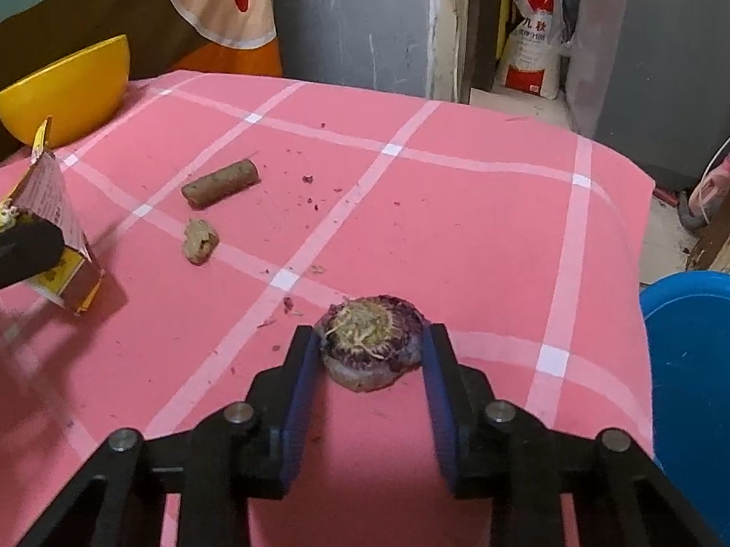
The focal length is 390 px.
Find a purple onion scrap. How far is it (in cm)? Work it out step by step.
Location: (371, 338)
Endpoints: (363, 297), (385, 386)
Size in pixels = √((385 - 363)² + (386 - 297)²) = 92 px
Physical size ≈ 2.9 cm
Distance from the camera = focal length · physical size / size in pixels = 390 · 2.9 / 92 = 12.3 cm
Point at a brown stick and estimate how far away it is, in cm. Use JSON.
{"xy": [241, 175], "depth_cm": 19.5}
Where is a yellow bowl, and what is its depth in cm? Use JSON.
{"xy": [82, 86], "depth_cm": 22.0}
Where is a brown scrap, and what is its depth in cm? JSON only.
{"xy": [202, 238], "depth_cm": 16.4}
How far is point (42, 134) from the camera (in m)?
0.120
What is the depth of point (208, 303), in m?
0.145
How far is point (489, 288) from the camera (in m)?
0.135
